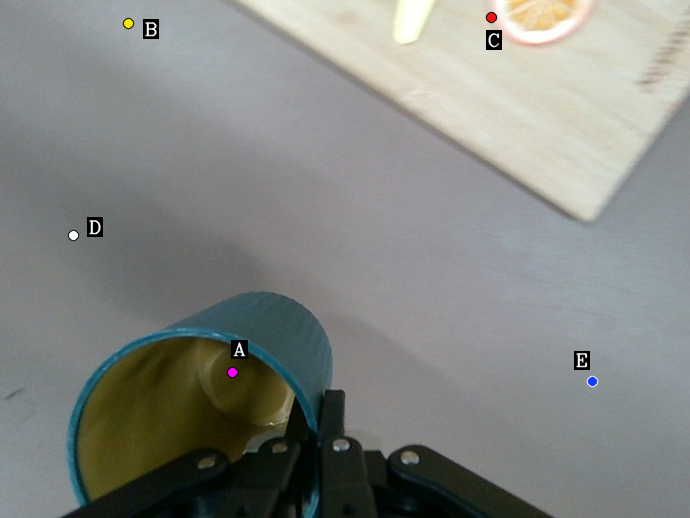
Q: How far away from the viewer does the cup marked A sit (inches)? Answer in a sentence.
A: The distance from the camera to the cup marked A is 8.8 inches.
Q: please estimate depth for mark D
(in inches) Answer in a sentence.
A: Looking through the camera, mark D is about 12.5 inches away.
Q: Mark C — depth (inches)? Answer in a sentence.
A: The estimated depth of mark C from the camera is 10.4 inches.
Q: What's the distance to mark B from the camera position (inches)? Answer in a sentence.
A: The camera is separated from mark B by 11.7 inches.
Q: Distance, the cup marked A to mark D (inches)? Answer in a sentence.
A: The distance from the cup marked A to mark D is 7.6 inches.
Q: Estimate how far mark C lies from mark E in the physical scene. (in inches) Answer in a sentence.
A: Mark E and mark C are 10.3 inches apart.
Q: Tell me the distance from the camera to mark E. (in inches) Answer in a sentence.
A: The distance between the camera and mark E comes out to 11.9 inches.
